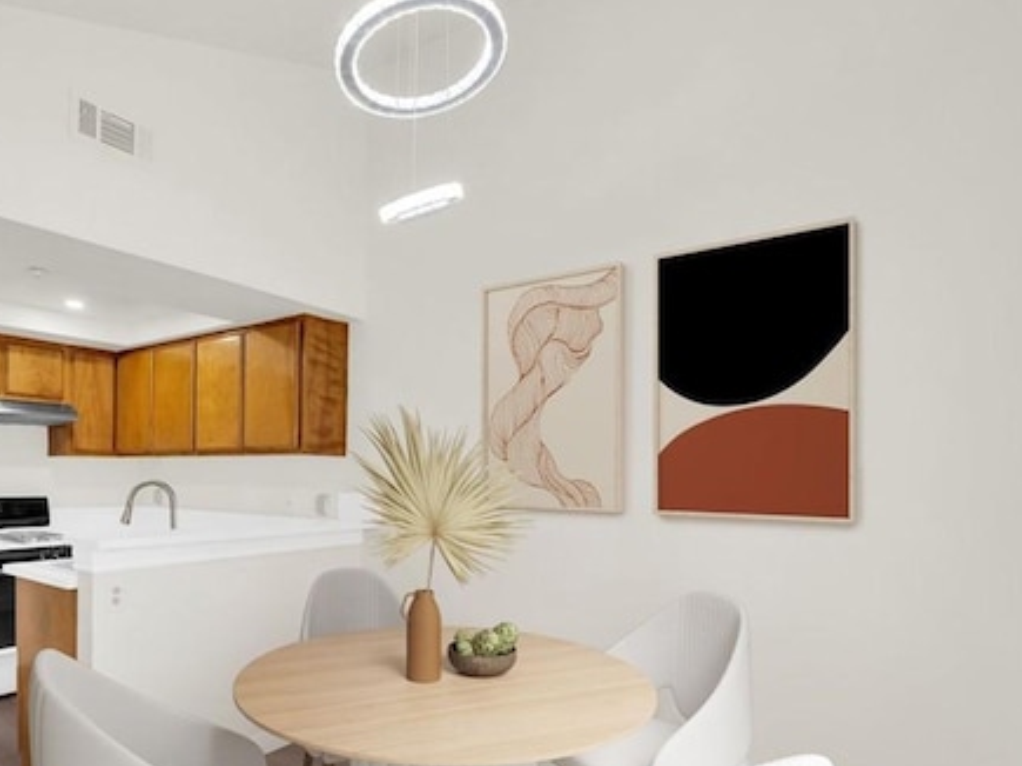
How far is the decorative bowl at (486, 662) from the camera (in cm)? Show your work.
Edges: (447, 659), (515, 663)
Actual size ≈ 17.6 cm
Size in the image = √((515 - 447)² + (663 - 659)²) = 68 px
Focal length ≈ 680 px
Distance from the camera = focal length · actual size / size in the image = 680 · 17.6 / 68 = 176.0 cm
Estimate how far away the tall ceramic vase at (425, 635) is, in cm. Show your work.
Edges: (423, 587), (424, 683)
Actual size ≈ 24.3 cm
Size in the image = √((424 - 423)² + (683 - 587)²) = 96 px
Distance from the camera = focal length · actual size / size in the image = 680 · 24.3 / 96 = 172.1 cm
